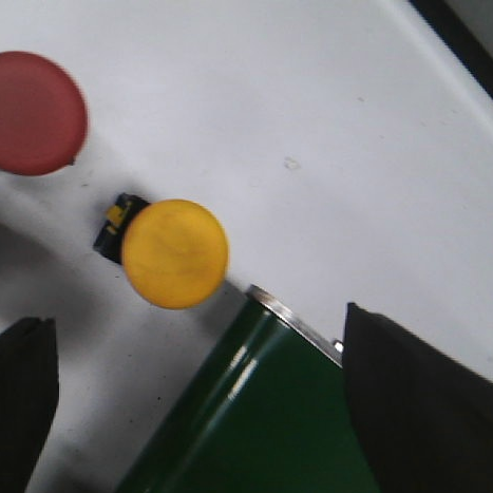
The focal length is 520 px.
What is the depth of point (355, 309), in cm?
12.0
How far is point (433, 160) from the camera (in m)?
0.301
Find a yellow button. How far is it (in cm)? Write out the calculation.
Pixel: (174, 245)
Endpoints: (137, 216), (213, 292)
Size in the image = sqrt((213 - 137)^2 + (292 - 216)^2) = 107 px
True size ≈ 3.8 cm
Depth = focal length * true size / size in the image = 520 * 3.8 / 107 = 18.5 cm
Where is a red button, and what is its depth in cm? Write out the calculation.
Pixel: (22, 110)
Endpoints: (23, 52), (23, 174)
Size in the image = 174 - 52 = 122 px
True size ≈ 3.8 cm
Depth = focal length * true size / size in the image = 520 * 3.8 / 122 = 16.2 cm
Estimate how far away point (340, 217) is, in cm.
28.3
